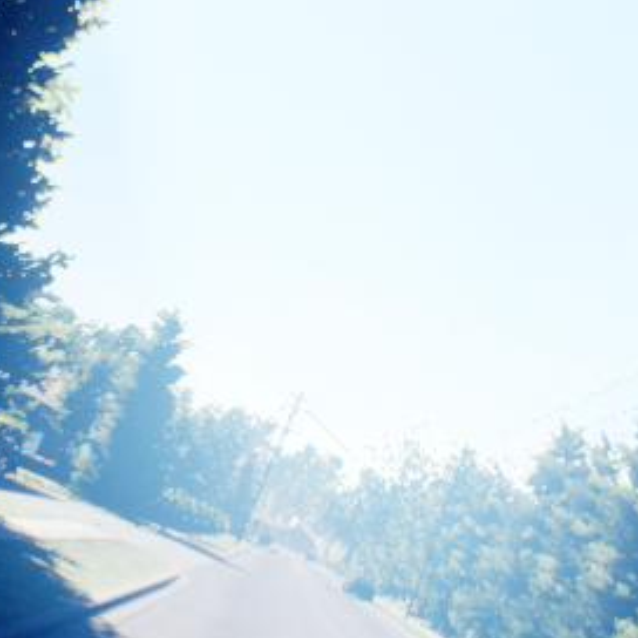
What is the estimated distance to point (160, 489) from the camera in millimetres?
37067

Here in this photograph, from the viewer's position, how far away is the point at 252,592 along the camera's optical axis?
2185 cm

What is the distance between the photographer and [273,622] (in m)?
16.6

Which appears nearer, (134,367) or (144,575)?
(144,575)

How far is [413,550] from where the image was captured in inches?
2463

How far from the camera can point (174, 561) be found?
21473 mm

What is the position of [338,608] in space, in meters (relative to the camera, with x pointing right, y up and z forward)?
(0.97, -12.05, 31.13)

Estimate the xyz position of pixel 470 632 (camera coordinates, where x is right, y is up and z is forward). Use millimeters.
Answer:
(7144, -14576, 34301)

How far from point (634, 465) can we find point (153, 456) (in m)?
21.8

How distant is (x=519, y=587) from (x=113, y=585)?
2846 centimetres

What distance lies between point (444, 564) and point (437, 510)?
7.28m

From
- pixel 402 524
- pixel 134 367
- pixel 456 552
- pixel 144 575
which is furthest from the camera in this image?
pixel 402 524

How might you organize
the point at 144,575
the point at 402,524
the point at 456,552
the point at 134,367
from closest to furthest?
the point at 144,575, the point at 134,367, the point at 456,552, the point at 402,524

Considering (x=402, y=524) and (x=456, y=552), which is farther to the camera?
(x=402, y=524)

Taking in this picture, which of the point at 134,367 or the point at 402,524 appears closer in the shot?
the point at 134,367

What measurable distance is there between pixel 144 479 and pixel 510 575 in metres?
17.8

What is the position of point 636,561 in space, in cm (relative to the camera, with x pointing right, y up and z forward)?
(1103, -842, 2501)

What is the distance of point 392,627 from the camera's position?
3390 centimetres

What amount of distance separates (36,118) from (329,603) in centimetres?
2386

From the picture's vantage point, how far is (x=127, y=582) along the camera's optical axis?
1283cm

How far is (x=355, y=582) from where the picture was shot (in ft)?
170

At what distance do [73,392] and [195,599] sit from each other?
30808 millimetres

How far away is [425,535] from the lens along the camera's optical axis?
206 ft
